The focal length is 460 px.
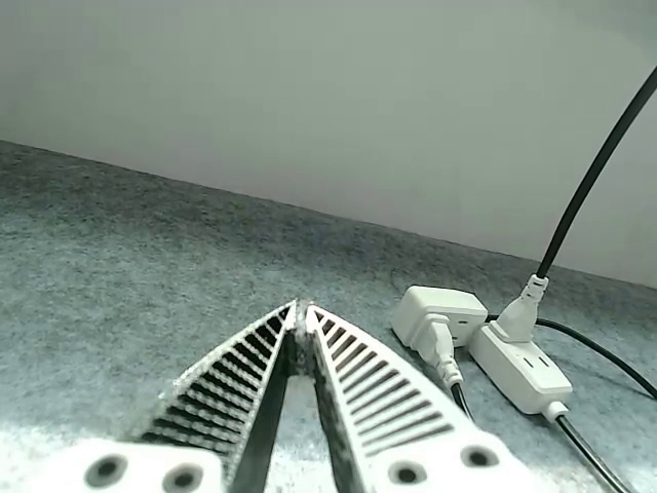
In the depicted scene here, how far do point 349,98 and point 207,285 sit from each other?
0.18m

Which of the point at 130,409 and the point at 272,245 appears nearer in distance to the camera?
the point at 130,409

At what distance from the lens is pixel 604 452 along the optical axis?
0.733ft

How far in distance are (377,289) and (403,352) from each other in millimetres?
59

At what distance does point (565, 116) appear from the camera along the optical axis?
37.8 centimetres

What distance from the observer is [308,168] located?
0.36 meters

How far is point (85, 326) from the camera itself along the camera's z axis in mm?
190

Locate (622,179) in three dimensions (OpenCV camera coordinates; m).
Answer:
(0.263, -0.061, 0.416)

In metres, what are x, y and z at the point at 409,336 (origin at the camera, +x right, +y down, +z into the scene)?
(0.042, 0.046, 0.243)

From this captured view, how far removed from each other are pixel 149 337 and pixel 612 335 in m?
0.33

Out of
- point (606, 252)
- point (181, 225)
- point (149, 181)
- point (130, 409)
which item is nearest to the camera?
point (130, 409)

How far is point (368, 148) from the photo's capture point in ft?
1.19

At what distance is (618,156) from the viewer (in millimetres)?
404

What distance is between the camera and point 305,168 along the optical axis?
36.2 cm

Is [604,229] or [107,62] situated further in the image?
[604,229]

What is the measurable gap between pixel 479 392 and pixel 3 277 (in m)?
0.23

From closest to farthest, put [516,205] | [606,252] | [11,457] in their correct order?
[11,457] → [516,205] → [606,252]

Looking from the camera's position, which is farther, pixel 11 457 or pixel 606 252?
pixel 606 252

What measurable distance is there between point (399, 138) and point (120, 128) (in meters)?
0.20

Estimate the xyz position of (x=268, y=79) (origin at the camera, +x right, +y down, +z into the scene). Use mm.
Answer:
(-42, -118, 325)

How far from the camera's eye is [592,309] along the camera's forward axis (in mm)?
379

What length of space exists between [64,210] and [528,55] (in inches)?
13.11

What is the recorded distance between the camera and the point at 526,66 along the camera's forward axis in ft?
1.16
